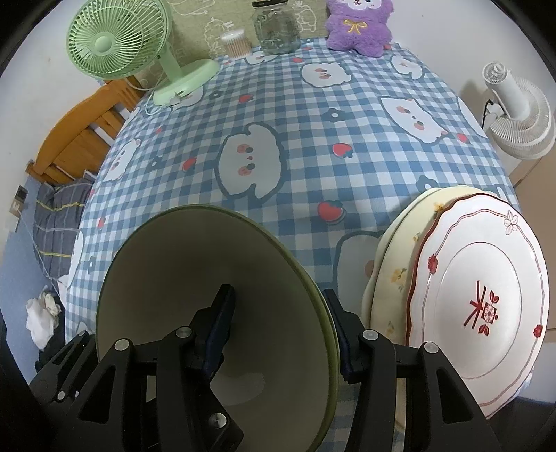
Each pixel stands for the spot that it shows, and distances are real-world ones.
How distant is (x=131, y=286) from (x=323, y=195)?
0.171 m

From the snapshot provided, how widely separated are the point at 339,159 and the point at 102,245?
0.334 meters

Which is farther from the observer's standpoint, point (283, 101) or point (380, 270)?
point (283, 101)

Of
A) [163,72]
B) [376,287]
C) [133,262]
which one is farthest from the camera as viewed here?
[163,72]

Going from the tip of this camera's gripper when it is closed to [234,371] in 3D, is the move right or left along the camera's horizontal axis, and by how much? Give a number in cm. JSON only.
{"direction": "left", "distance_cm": 2.7}

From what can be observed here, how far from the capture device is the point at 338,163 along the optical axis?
0.202m

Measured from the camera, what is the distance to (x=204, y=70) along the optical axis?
0.327m

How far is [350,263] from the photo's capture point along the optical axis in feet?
0.549

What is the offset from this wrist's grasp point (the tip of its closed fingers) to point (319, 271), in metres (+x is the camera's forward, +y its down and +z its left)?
(0.041, -0.010, -0.034)

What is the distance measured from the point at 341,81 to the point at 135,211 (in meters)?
0.353

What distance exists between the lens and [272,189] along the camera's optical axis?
0.675 feet

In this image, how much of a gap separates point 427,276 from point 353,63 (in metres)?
0.375

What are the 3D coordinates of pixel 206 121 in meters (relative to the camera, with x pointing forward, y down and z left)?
(0.272, -0.173, 0.103)

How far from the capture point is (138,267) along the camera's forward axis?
0.330 feet

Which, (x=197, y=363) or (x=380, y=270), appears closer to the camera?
(x=197, y=363)

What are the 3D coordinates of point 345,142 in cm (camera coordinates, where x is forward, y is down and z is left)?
(21.0, -10.5, -7.6)

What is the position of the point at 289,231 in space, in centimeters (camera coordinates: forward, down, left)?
(18.7, -0.6, -1.1)

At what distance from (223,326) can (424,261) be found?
121 mm

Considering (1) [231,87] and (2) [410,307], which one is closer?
(2) [410,307]

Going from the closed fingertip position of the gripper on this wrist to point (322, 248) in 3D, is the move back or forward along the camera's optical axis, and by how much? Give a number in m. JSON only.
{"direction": "forward", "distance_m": 0.047}

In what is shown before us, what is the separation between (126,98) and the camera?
1.320 feet

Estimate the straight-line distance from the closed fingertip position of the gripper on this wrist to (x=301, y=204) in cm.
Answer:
9.6

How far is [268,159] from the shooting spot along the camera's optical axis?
221 millimetres

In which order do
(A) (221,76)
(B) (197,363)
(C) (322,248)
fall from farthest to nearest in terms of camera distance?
(A) (221,76) → (C) (322,248) → (B) (197,363)

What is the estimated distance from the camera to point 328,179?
0.198m

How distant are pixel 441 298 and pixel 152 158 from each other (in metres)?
0.386

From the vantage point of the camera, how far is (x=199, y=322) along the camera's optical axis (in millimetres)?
83
